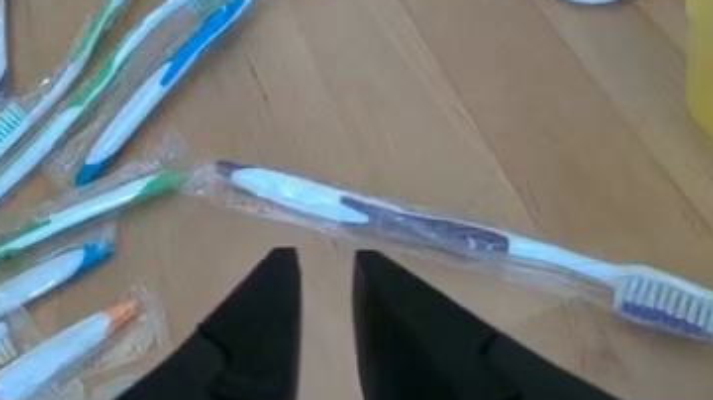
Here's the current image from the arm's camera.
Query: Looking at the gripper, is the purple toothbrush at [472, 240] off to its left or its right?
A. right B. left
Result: A
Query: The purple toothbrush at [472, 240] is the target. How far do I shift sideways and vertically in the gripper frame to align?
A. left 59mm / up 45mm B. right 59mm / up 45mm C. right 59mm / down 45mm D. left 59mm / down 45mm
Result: C
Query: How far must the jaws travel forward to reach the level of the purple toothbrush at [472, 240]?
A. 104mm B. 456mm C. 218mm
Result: A
